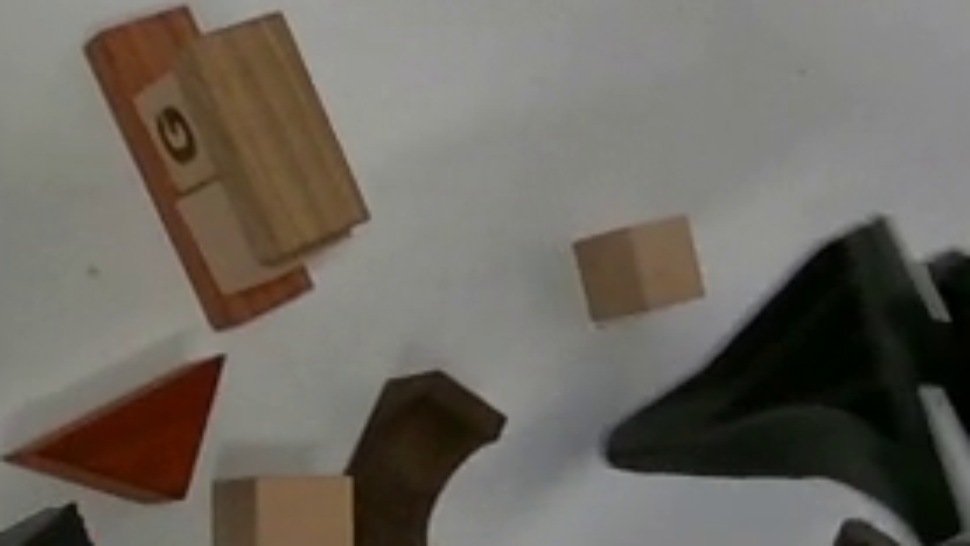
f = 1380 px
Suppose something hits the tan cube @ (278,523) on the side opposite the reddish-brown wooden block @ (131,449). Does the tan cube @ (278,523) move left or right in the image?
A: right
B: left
B
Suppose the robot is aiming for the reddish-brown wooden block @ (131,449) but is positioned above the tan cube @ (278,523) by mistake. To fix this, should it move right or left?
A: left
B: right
A
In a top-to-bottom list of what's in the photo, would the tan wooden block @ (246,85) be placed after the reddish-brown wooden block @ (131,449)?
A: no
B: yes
A
